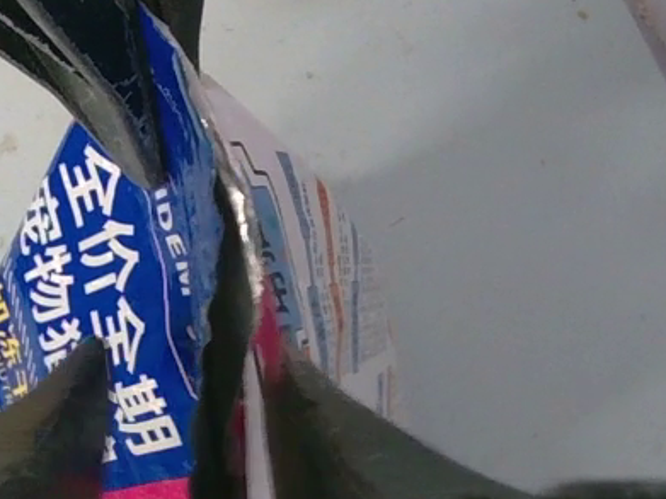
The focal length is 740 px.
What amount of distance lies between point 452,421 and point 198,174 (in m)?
0.35

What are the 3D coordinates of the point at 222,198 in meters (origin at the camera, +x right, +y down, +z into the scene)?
(-0.020, -0.009, 0.129)

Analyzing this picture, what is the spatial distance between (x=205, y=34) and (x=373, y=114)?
4.56 inches

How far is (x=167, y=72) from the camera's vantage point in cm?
13.2

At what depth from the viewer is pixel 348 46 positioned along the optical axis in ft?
1.56

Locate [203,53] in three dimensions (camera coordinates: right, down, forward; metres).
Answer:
(-0.079, -0.118, 0.439)

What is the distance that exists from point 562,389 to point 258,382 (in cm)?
39.3

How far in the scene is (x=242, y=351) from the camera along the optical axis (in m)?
0.13

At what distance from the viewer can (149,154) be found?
0.15 m

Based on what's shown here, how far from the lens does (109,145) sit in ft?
0.49

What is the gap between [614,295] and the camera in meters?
0.51

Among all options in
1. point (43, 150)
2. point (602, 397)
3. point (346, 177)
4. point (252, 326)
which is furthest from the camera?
point (602, 397)

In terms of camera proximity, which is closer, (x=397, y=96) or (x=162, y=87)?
(x=162, y=87)

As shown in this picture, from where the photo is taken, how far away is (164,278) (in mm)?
165

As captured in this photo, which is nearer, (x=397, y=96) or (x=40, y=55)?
(x=40, y=55)

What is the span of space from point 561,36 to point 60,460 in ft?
1.70

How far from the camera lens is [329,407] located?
0.10 meters

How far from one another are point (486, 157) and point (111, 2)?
1.334 ft

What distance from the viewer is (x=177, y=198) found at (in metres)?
0.15

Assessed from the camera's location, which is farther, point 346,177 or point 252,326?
point 346,177

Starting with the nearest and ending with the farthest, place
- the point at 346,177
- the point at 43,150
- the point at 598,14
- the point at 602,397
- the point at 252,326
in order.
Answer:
1. the point at 252,326
2. the point at 43,150
3. the point at 346,177
4. the point at 602,397
5. the point at 598,14

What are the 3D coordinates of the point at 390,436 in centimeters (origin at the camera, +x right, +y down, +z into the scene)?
(0.7, 2.4, 9.5)

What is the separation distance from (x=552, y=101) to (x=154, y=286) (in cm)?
41.7
